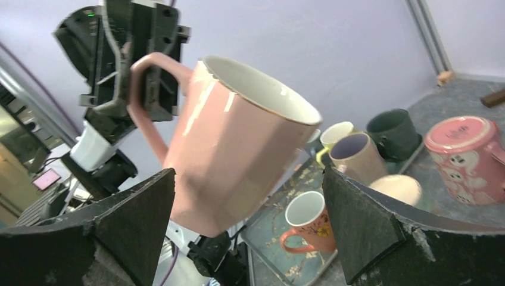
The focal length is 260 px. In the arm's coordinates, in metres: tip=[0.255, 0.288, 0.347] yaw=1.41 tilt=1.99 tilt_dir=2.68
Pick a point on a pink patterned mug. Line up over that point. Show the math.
Pink patterned mug: pixel (461, 140)
Spot straight below the gripper: (248, 172)
Offset right in the image ≈ 0.221 m
Offset up in the image ≈ 0.211 m
Image right, in the arm's axes = (cos(yaw), sin(yaw)) = (cos(1.41), sin(1.41)) = (0.160, 0.987)
Image up, in the arm's axes = (-sin(yaw), cos(yaw)) = (-0.987, 0.160)
Move = offset right × image right + offset up × image up = 0.221 × (0.160, 0.987) + 0.211 × (-0.987, 0.160) = (-0.173, 0.252) m
Target = tip + move = (0.255, 0.288) + (-0.173, 0.252) = (0.082, 0.540) m
Distance to move = √((-0.173)² + 0.252²) = 0.306 m
Lined up to begin with (within 0.02 m)? 0.306 ≥ 0.02, so no
